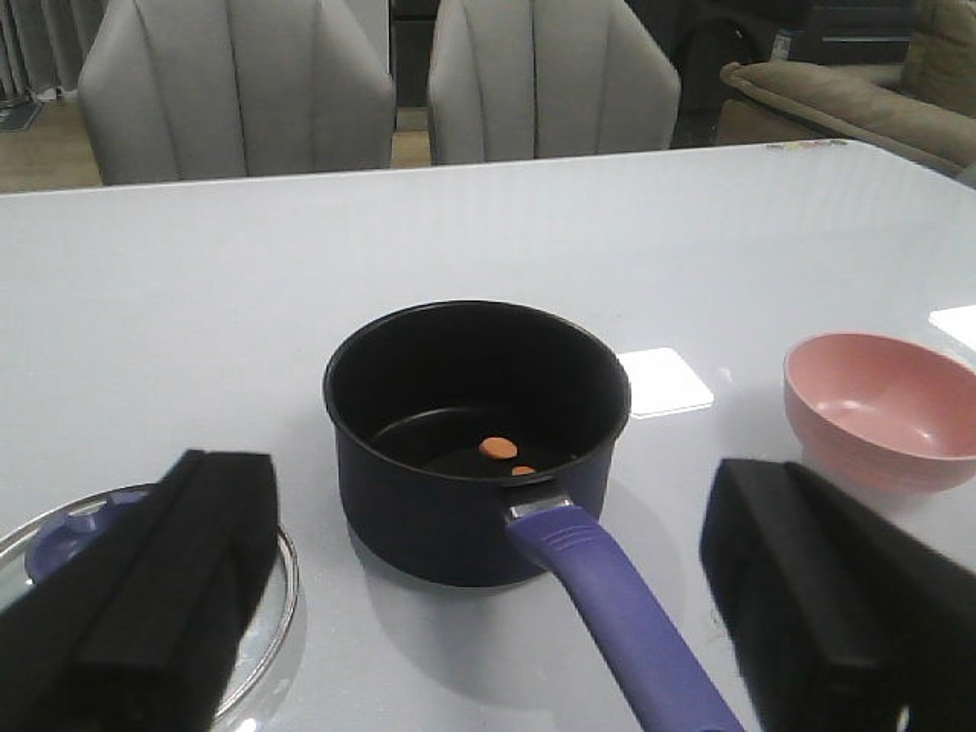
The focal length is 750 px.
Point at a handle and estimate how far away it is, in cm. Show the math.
Pixel: (626, 626)
Opposite edges: (593, 639), (654, 597)
Size in pixels = √((654 - 593)² + (639 - 597)²) = 74 px
True size ≈ 2.9 cm
Distance from the camera = focal length · true size / size in pixels = 750 · 2.9 / 74 = 29.4 cm
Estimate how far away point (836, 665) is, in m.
0.072
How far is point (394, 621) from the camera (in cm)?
38.5
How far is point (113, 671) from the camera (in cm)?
6.9
